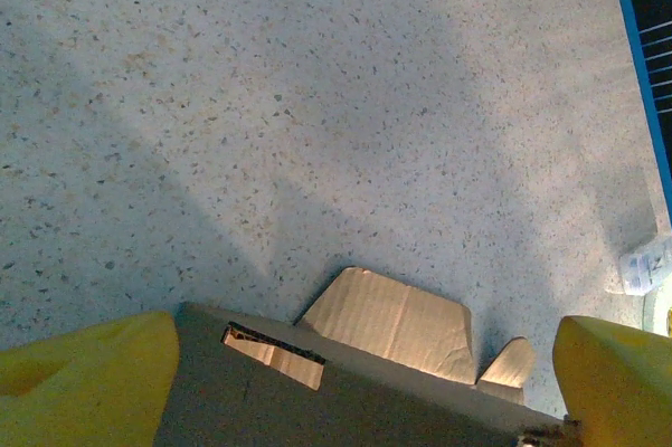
### how far sideways is the cardboard seen at x=369, y=312 from the tool tip
I need it in mm.
3 millimeters to the right

### Estimate depth: the cardboard seen at x=369, y=312. I need it in mm.
244 millimeters

